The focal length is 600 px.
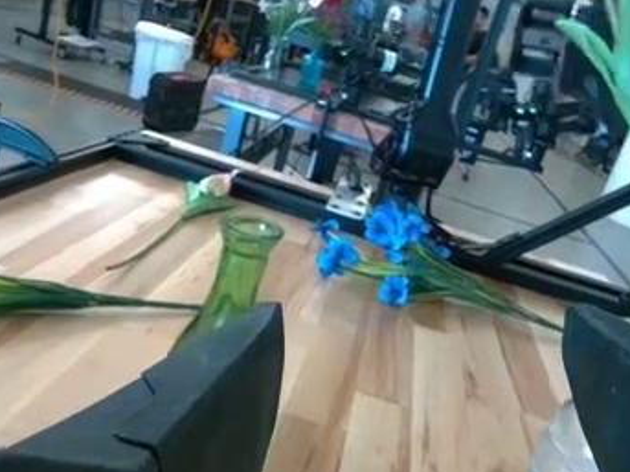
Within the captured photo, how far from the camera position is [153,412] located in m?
0.068

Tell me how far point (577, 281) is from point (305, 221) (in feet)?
1.283

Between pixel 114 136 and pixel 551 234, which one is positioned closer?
pixel 551 234

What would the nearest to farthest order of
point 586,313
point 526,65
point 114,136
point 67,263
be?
point 586,313, point 526,65, point 67,263, point 114,136

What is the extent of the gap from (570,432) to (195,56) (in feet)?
16.578

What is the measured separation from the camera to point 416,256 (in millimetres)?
682

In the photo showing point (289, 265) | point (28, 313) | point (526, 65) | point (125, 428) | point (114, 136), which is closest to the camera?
point (125, 428)

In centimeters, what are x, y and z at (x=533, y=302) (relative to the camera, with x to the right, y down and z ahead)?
(27.6, 8.4, 72.8)

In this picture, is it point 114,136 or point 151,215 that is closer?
point 151,215

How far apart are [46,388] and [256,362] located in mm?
331

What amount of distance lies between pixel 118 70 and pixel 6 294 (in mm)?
5401

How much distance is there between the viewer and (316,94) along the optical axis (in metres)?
1.998

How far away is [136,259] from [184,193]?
0.214 meters

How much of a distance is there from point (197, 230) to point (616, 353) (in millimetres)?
606

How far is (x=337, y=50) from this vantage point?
2.113 meters

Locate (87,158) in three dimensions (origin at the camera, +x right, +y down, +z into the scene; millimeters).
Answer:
(-276, -94, 760)

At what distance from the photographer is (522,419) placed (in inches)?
18.42

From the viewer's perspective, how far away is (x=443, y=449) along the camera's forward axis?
0.408 meters

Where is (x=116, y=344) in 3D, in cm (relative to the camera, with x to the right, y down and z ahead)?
(-13.8, 7.6, 43.4)

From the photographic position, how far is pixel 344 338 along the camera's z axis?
1.713 feet

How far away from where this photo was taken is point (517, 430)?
0.451m

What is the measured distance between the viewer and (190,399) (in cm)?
7.1
